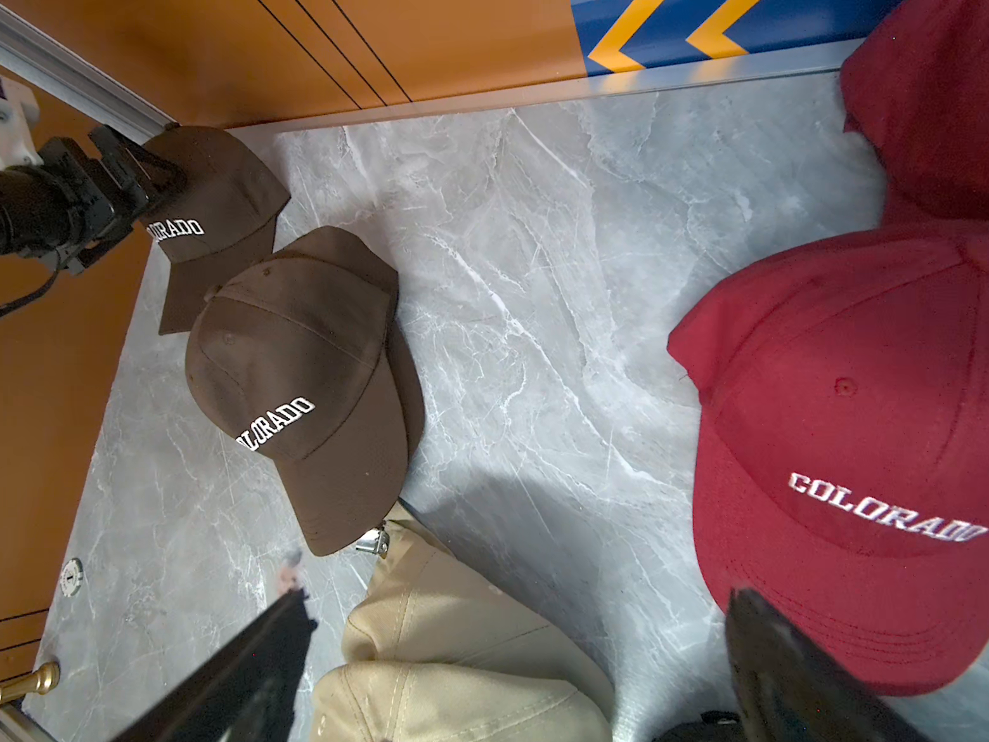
Current distance from fingertips to the beige cap seen at 465,677?
Options: 0.088 m | 0.162 m
=> 0.162 m
